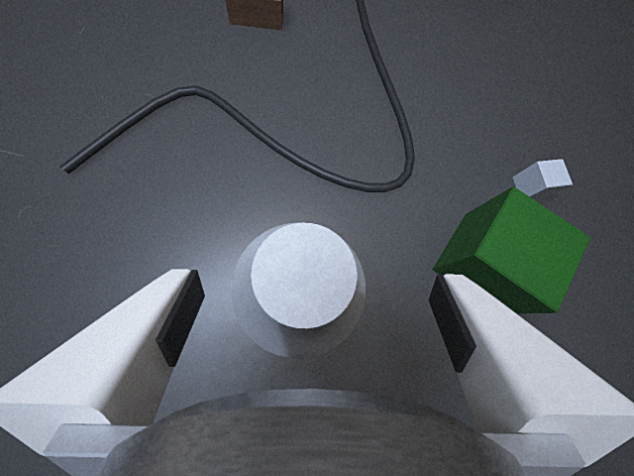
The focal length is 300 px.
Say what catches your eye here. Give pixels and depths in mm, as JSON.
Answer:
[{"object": "bottle", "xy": [298, 290], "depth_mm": 83}, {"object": "block", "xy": [516, 252], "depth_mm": 168}]

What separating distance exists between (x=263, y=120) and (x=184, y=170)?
0.233 ft

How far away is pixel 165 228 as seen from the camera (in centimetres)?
20.6

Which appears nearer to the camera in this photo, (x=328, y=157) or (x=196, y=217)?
(x=196, y=217)

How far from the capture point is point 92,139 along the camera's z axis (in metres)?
0.218

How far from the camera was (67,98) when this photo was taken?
0.224 meters

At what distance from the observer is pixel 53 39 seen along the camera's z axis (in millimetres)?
236

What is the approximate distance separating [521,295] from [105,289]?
0.829 feet

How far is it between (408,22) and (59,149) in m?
0.307

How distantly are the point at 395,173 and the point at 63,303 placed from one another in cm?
24.3

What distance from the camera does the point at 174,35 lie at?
0.248m

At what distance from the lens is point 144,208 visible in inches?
8.18

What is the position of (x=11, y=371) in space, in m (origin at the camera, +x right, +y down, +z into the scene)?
(-0.180, 0.078, 0.176)

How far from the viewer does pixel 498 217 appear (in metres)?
0.172

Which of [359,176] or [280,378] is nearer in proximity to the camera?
[280,378]

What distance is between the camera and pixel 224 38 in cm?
25.2

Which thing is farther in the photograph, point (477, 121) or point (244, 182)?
point (477, 121)

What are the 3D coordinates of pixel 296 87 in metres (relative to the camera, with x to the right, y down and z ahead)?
(-0.017, -0.123, 0.246)
